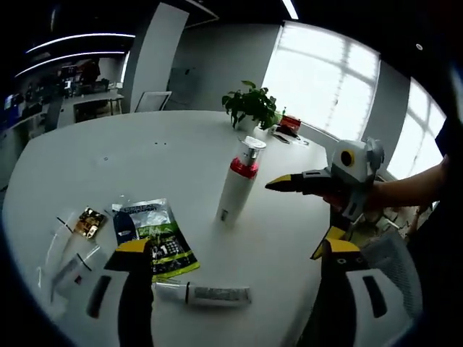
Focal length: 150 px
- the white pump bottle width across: 4 centimetres
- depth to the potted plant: 86 centimetres
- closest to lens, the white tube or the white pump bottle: the white tube
